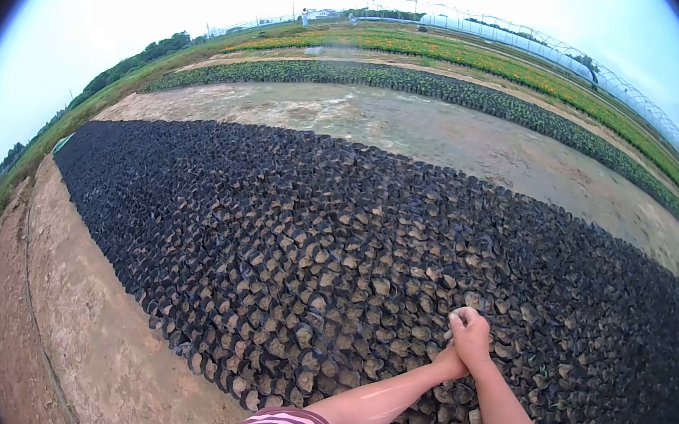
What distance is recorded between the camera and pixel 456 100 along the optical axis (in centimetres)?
260.8

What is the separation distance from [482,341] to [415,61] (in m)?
6.733

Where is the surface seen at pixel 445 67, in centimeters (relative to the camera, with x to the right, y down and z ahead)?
(251.4, -358.6, 518.7)

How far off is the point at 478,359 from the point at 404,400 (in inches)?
5.81

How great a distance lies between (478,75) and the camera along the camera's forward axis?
16.256 ft

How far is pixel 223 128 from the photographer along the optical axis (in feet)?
6.420

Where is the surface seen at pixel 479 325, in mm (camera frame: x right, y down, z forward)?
(252, 202, 381)

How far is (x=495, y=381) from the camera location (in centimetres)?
30.6

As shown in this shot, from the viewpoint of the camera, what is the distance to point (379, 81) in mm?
3051

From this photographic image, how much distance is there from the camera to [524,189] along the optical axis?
141.2 centimetres

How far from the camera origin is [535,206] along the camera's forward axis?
118.8cm

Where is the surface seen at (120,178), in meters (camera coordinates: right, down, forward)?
(-1.821, -0.322, 1.557)

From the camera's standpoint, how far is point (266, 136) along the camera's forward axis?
1748mm

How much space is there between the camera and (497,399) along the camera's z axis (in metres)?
0.284
